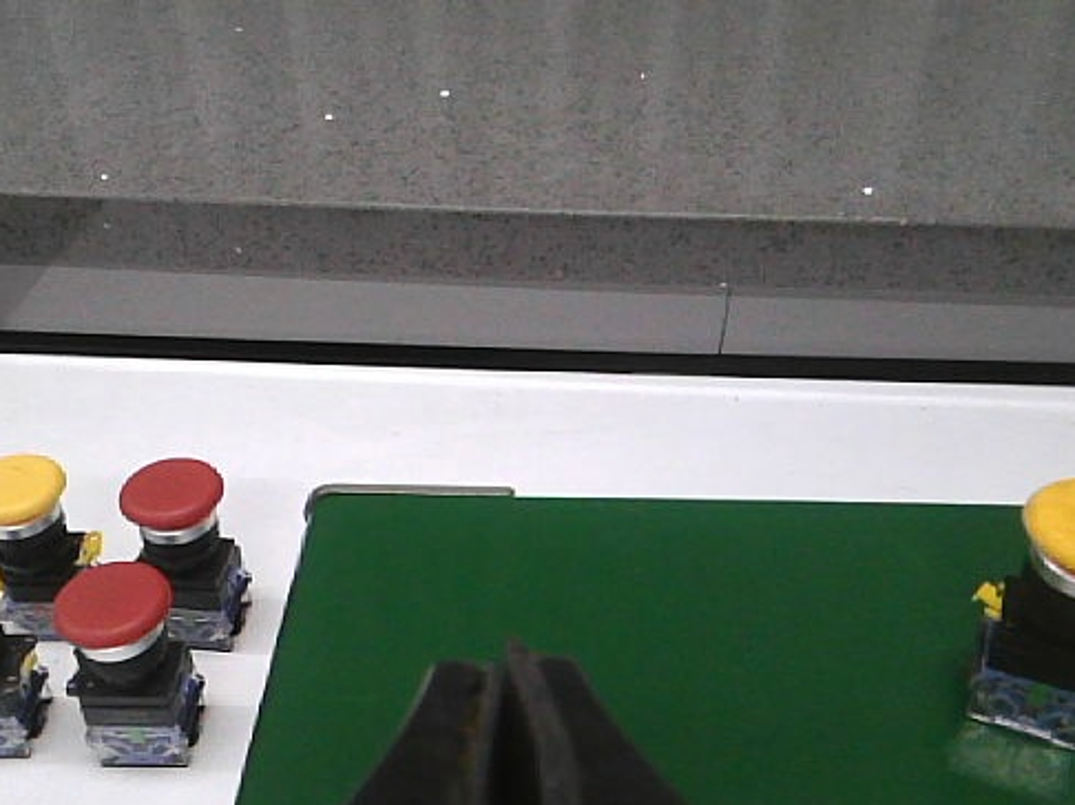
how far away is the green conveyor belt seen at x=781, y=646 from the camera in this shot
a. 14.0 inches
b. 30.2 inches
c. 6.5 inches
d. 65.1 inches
a.
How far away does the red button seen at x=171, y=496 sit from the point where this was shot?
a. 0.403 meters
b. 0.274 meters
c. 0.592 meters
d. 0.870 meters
a.
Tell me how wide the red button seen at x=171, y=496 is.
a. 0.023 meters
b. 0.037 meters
b.
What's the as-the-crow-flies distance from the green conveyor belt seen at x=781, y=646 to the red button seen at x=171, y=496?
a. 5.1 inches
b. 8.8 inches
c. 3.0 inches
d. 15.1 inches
b.
